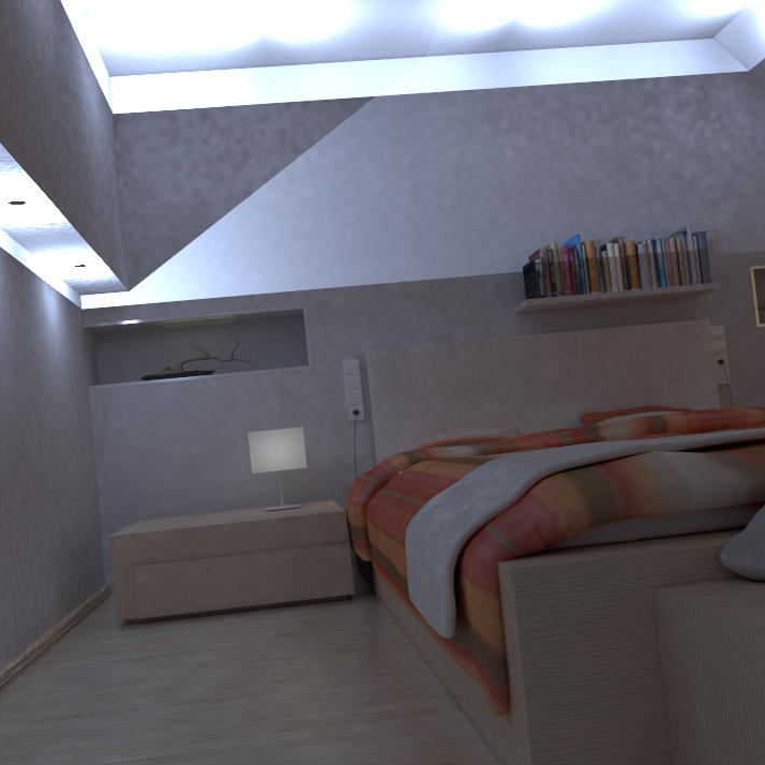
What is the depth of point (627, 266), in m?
4.41
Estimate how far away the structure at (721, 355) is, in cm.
461.0
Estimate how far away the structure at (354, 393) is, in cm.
444.9
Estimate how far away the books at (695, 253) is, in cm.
450.7
